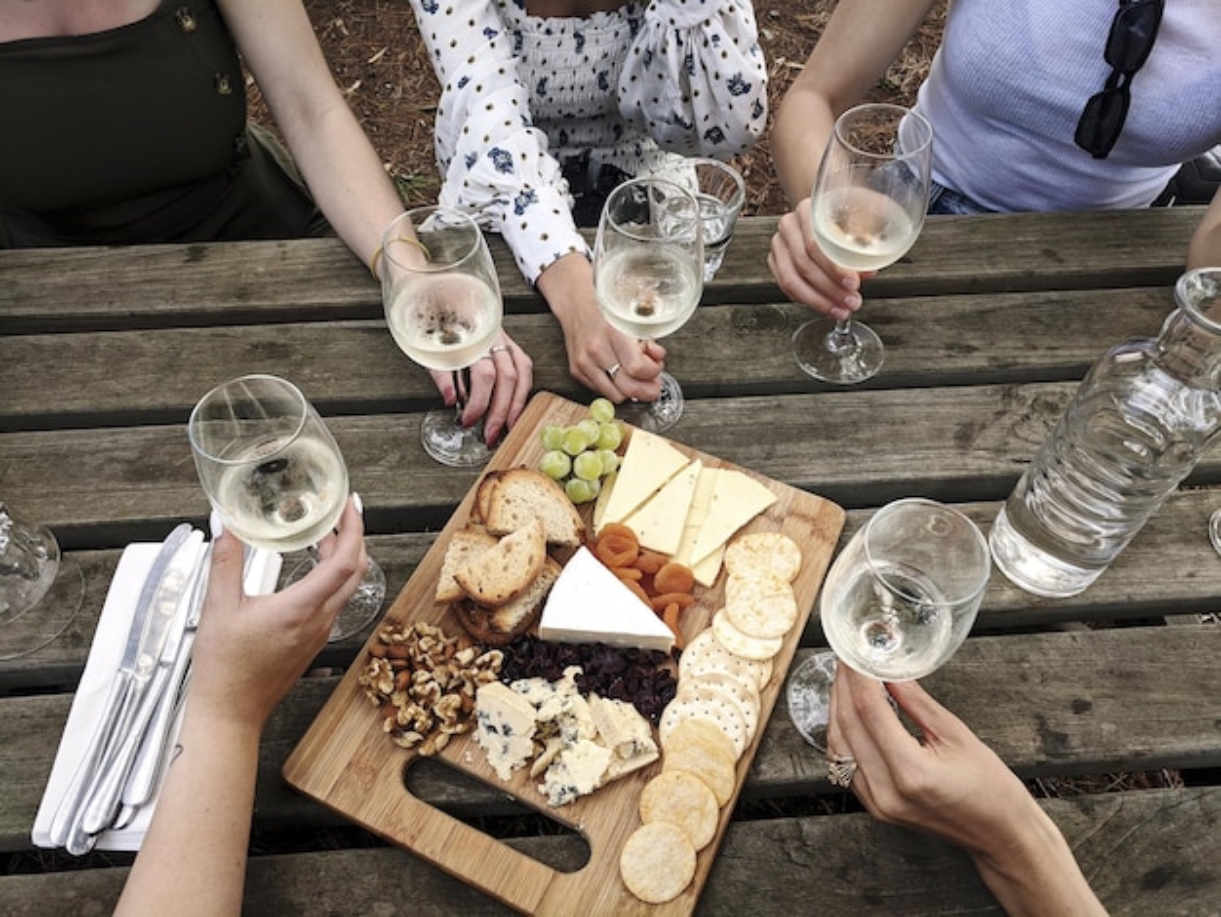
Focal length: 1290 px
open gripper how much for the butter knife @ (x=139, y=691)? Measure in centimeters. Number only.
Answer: 1.7
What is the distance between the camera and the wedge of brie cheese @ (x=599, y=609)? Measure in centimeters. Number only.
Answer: 79.2
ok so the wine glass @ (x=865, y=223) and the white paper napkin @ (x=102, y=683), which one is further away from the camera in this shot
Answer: wine glass
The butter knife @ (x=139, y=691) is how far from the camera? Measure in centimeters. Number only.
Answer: 75.5
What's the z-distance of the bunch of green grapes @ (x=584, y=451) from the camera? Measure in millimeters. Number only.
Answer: 866
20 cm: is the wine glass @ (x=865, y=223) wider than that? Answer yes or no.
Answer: No
